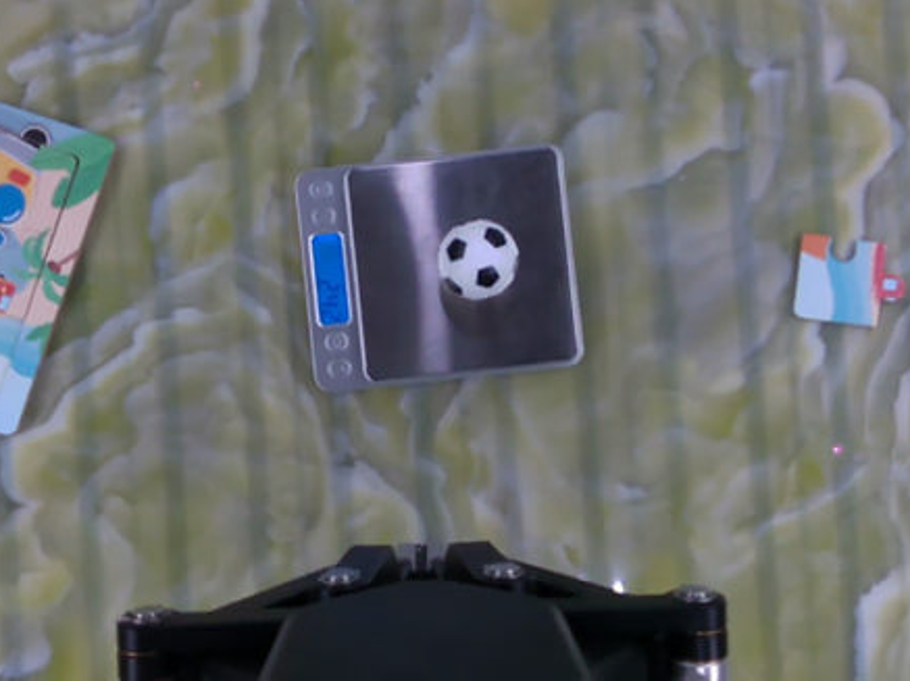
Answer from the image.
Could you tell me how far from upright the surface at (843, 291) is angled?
89°
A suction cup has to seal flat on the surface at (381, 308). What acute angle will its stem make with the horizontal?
88°
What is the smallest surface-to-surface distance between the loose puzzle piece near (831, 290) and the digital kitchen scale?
10.7 cm
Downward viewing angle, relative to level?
88°
